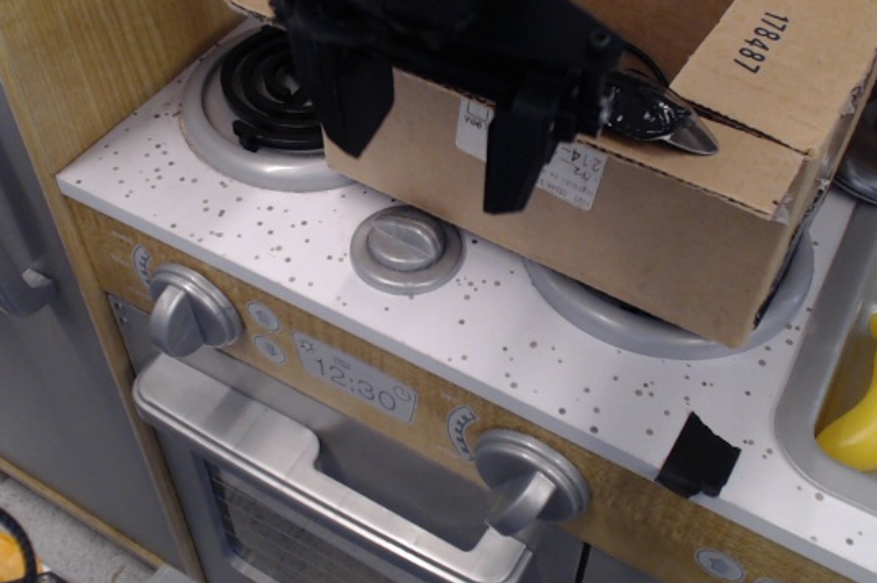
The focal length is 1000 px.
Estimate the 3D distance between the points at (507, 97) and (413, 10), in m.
0.03
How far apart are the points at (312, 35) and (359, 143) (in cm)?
4.8
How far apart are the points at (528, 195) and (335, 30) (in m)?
0.07
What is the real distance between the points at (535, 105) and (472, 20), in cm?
2.6
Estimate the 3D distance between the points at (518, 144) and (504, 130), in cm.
0.6
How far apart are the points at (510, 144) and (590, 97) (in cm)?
2.5
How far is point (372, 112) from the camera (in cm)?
30.8
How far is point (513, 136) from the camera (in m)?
0.26
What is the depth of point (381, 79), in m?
0.30
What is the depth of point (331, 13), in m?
0.27
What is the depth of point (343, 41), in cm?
27.2
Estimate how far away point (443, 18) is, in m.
0.24
